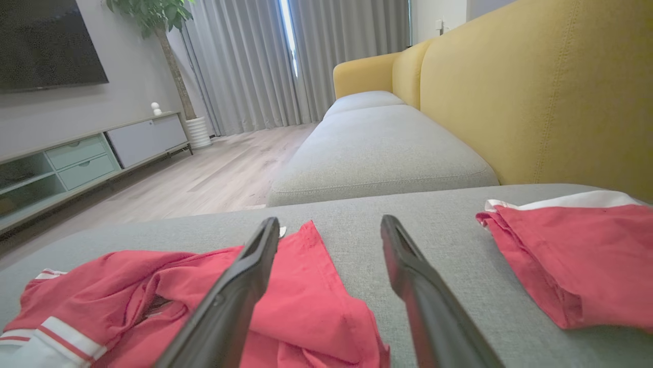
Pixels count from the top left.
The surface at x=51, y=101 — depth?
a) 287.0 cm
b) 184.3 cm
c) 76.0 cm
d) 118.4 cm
b) 184.3 cm
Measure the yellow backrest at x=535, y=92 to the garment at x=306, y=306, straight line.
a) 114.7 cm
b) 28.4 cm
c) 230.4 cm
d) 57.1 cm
d) 57.1 cm
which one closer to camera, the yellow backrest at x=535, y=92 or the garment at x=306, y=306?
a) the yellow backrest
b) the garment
b) the garment
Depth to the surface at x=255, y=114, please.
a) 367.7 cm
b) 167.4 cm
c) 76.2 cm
a) 367.7 cm
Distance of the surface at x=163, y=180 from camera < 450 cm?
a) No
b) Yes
b) Yes
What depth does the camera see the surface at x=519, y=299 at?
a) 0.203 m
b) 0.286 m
a) 0.203 m
